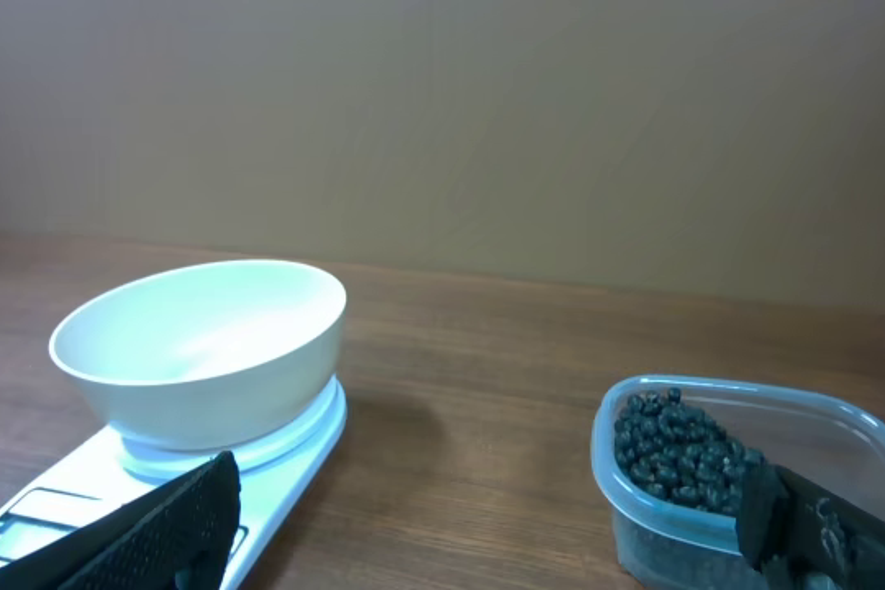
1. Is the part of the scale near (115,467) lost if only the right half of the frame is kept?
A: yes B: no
A: yes
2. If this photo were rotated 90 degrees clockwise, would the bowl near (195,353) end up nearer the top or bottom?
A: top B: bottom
A: top
